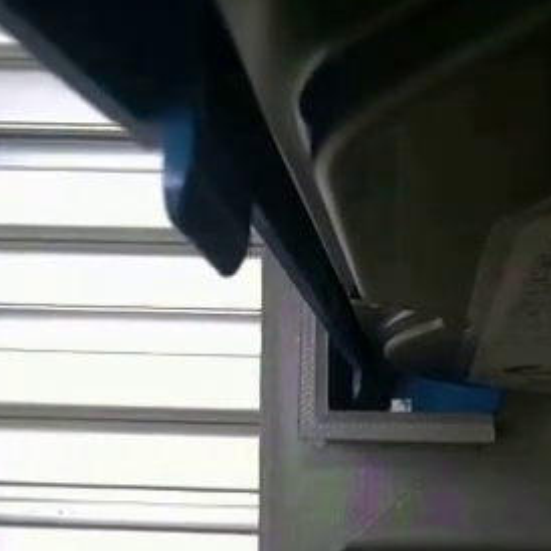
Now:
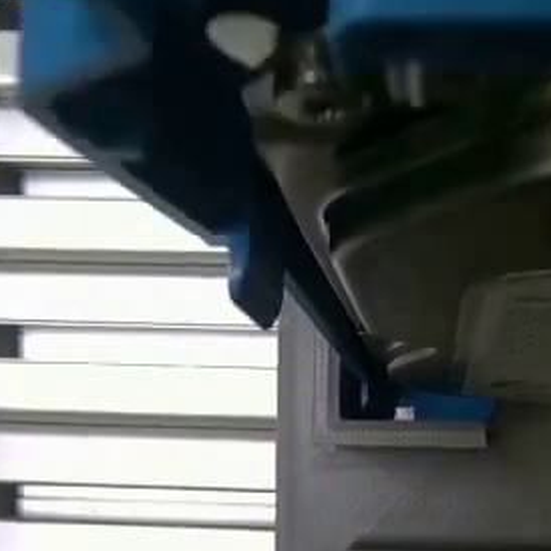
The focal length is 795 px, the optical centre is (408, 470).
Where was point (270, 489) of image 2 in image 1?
[254, 489]
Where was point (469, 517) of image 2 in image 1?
[473, 520]
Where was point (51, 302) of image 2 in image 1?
[13, 284]
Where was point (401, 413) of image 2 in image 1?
[397, 405]
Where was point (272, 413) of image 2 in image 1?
[256, 405]
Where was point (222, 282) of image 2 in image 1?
[201, 262]
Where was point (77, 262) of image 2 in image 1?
[41, 240]
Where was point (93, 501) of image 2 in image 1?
[59, 503]
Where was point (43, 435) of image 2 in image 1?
[3, 430]
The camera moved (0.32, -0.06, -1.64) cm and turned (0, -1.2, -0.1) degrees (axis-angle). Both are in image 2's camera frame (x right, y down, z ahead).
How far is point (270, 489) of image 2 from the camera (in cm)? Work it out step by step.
Match in image 1: (254, 489)
Lens distortion: small
Corrected for the turn = (254, 489) rotated by (0, 1.2, 0.1) degrees = (271, 489)
Disparity in x = 271 - 270 = 1 px, too small to triangulate
Estimated depth: about 19.5 cm
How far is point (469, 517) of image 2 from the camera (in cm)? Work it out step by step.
Match in image 1: (473, 520)
Lens distortion: small
Corrected for the turn = (473, 520) rotated by (0, 1.2, 0.1) degrees = (490, 520)
Disparity in x = 490 - 469 = 21 px
Pixels from centre = 490 - 408 = 82 px
Depth = (focal length * move right - pixels from centre * move ahead) / disparity = (795 * 0.32 - 82 * (-1.64)) / 21 = (254.4 - (-134.48)) / 21 = 388.88 / 21 = 18.5 cm
